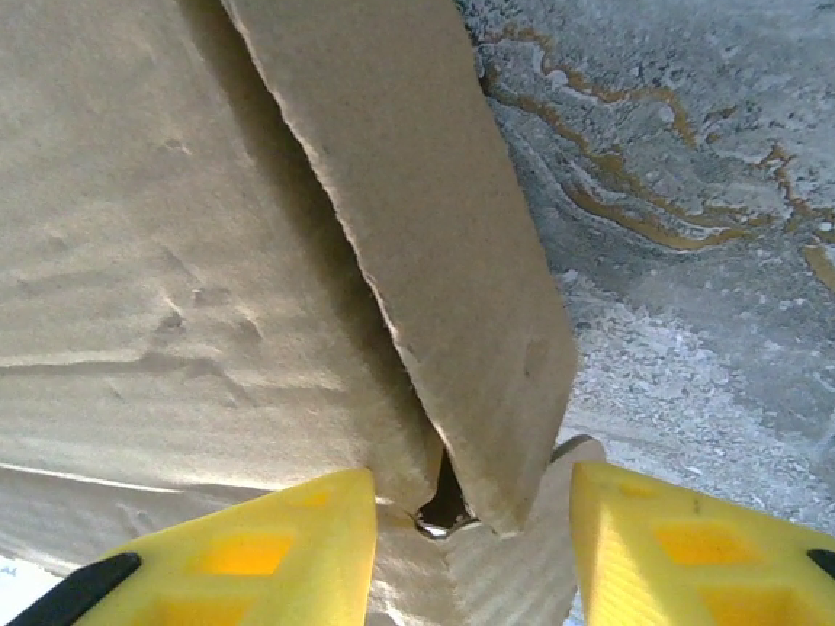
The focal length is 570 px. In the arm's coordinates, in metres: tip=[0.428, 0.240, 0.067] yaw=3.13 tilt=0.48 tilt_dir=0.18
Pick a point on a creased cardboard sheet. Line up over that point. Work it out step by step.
Creased cardboard sheet: pixel (346, 19)
Where the gripper would land: (479, 482)
Gap right in the image ~ -0.026 m
Gap up in the image ~ 0.070 m
Image right, in the arm's axes = (cos(yaw), sin(yaw)) = (cos(3.13), sin(3.13)) = (-1.000, 0.012)
Image up, in the arm's axes = (-sin(yaw), cos(yaw)) = (-0.012, -1.000)
Move = gap right * image right + gap up * image up = -0.026 * (-1.000, 0.012) + 0.070 * (-0.012, -1.000) = (0.025, -0.070) m
Target = tip + move = (0.428, 0.240) + (0.025, -0.070) = (0.453, 0.170) m
Distance to move = sqrt(0.025**2 + (-0.070)**2) = 0.074 m
Lined up before the move (within 0.02 m)? 0.074 >= 0.02, so no
